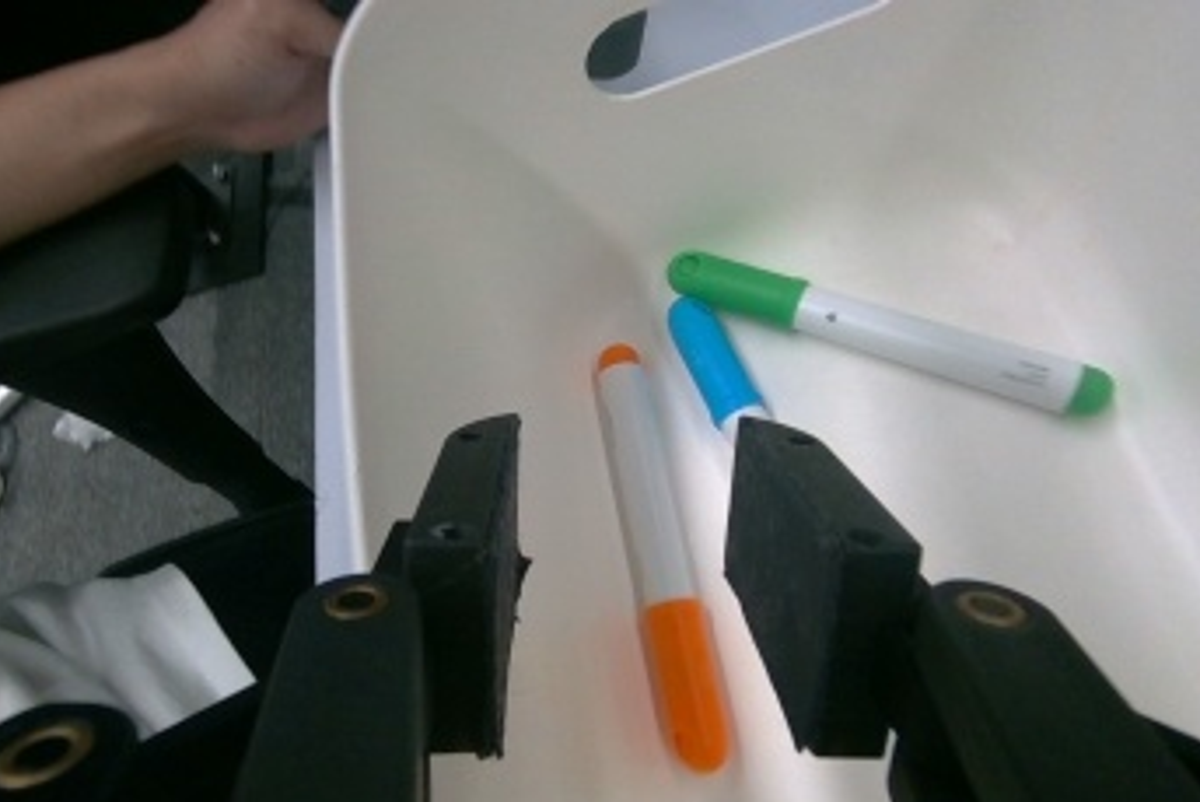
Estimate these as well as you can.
How wide do my fingers need to spread to hold the orange marker at (662, 572), in mm? Answer in a sentence.
Answer: That'd be about 17mm.
Tell me the actual length of the orange marker at (662, 572). Answer in mm. Tell me briefly.
Answer: Maybe 131mm.
I need the actual distance from the green marker at (886, 334) to the blue marker at (711, 355), not the on-screen one. Answer in mm. Answer in a sentence.
Answer: It comes to 53mm.
